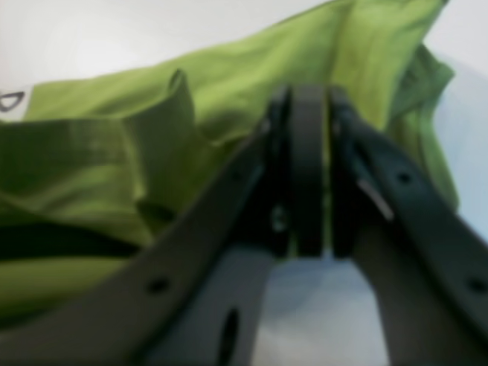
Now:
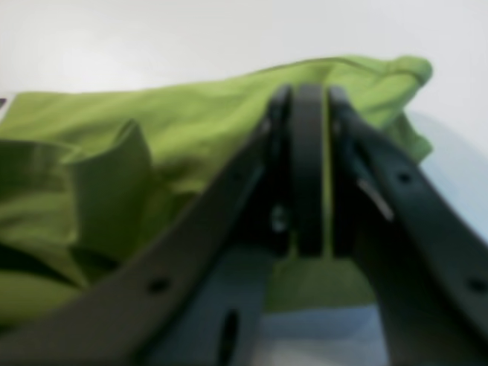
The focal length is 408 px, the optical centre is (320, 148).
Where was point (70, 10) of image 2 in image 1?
out of view
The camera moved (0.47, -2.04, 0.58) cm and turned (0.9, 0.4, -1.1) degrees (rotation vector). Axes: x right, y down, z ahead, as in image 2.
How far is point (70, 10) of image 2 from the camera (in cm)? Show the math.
Match in image 1: out of view, so can't triangulate
Estimated depth ≈ 24.2 cm
